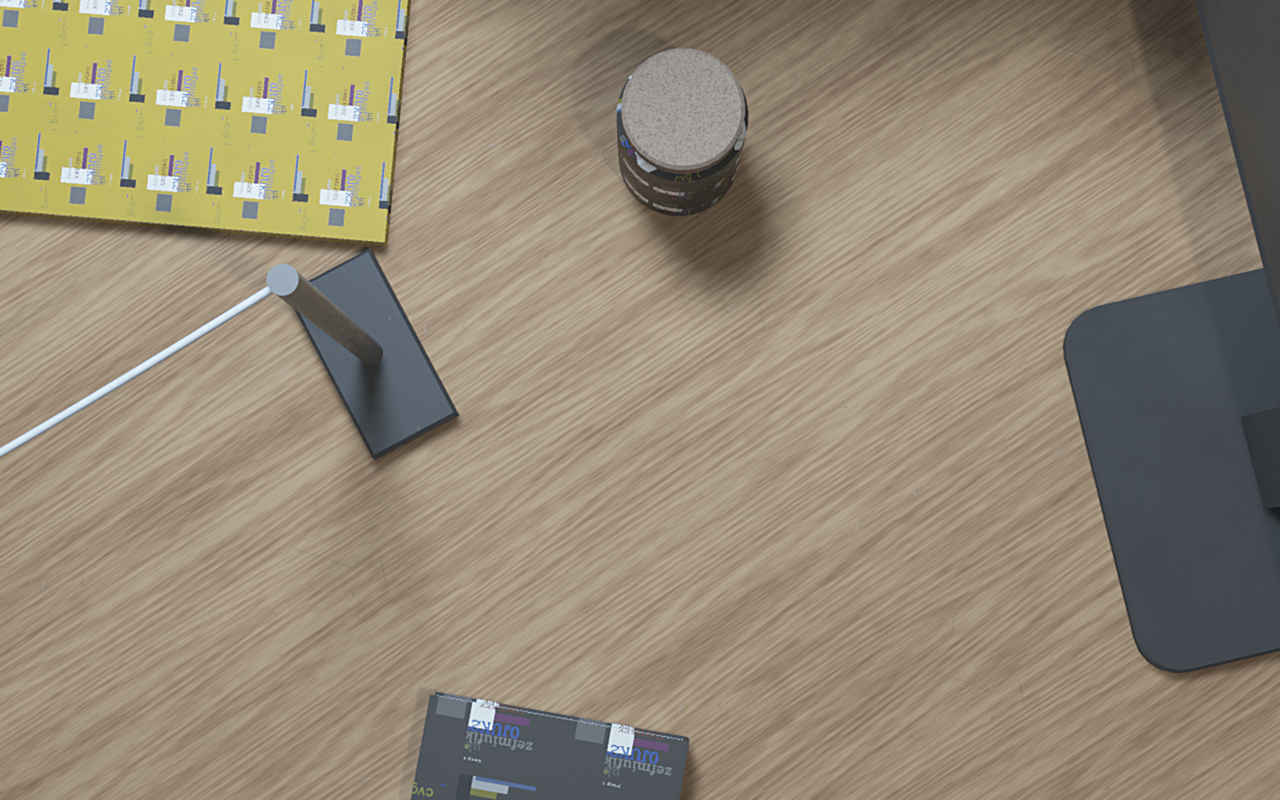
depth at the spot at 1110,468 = 1.24 m
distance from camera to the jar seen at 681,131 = 1.13 m
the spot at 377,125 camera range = 1.25 m
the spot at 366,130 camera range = 1.25 m
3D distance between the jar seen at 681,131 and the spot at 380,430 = 0.26 m
